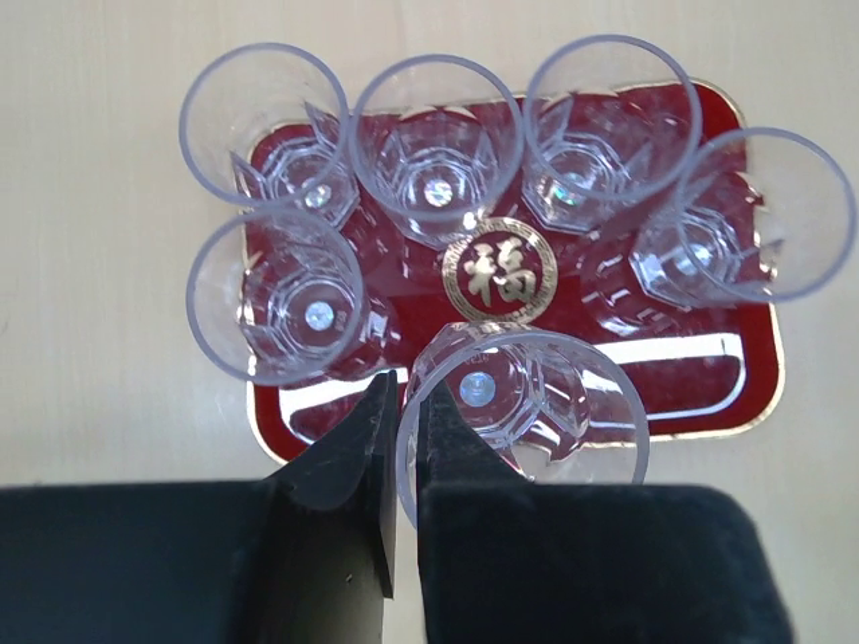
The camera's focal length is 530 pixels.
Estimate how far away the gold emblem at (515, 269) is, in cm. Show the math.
Real size ≈ 5.4 cm
Endpoints: (443, 266), (555, 272)
Size in the image = sqrt((555 - 443)^2 + (272 - 266)^2) = 112 px
Depth = focal length * real size / size in the image = 530 * 5.4 / 112 = 25.6 cm
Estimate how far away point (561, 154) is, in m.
0.25
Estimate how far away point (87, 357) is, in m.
0.26
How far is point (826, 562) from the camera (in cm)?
23.8
